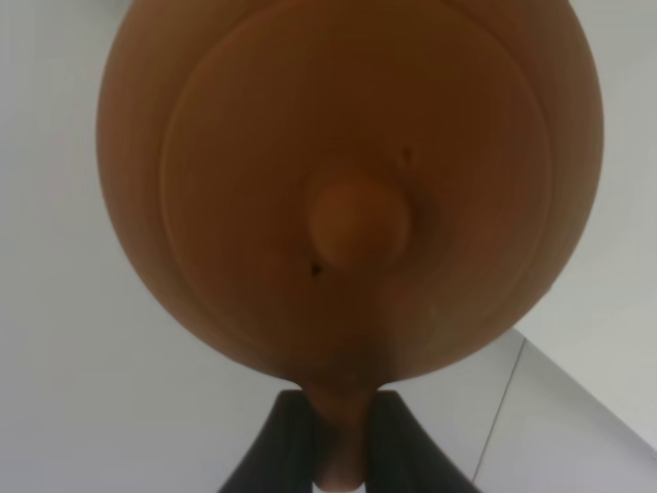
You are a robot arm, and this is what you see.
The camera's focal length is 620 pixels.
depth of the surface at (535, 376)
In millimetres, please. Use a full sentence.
In this image, the depth of the surface at (535, 376) is roughly 336mm.
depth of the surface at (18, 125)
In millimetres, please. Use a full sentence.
In this image, the depth of the surface at (18, 125) is roughly 271mm.
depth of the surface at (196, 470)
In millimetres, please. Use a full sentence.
In this image, the depth of the surface at (196, 470) is roughly 326mm.
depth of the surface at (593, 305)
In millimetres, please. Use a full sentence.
In this image, the depth of the surface at (593, 305) is roughly 286mm.
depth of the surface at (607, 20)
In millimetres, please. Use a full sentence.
In this image, the depth of the surface at (607, 20) is roughly 190mm.
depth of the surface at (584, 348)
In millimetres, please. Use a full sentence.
In this image, the depth of the surface at (584, 348) is roughly 309mm.
